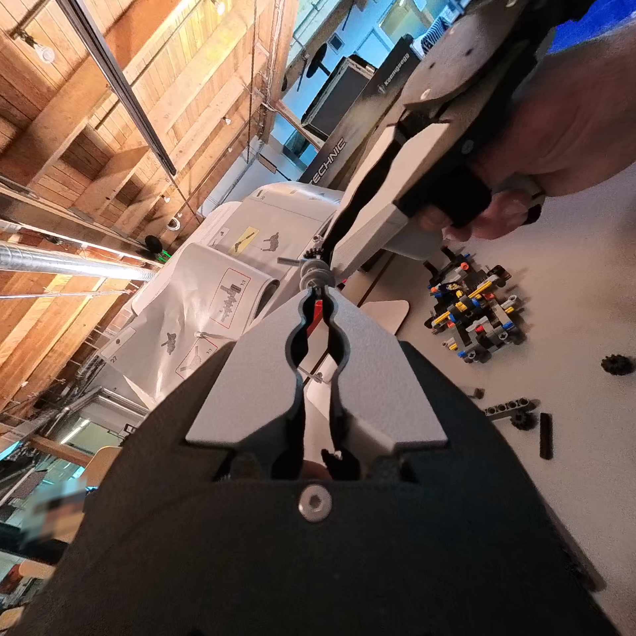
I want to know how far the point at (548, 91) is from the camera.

0.123 meters

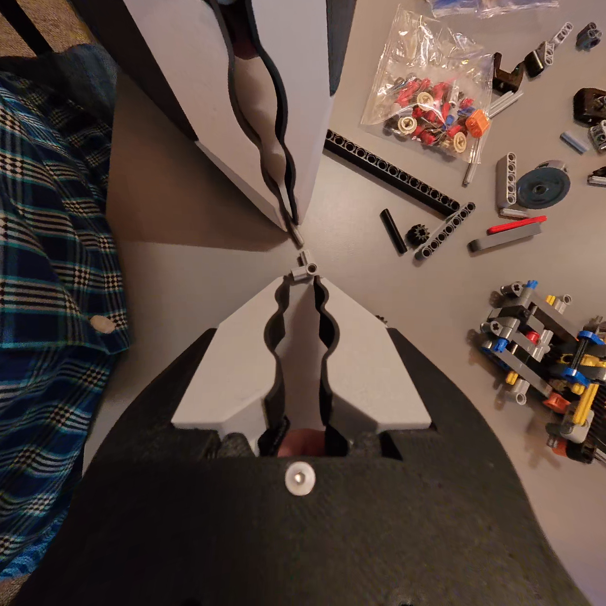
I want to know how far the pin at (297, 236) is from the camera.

0.157 meters

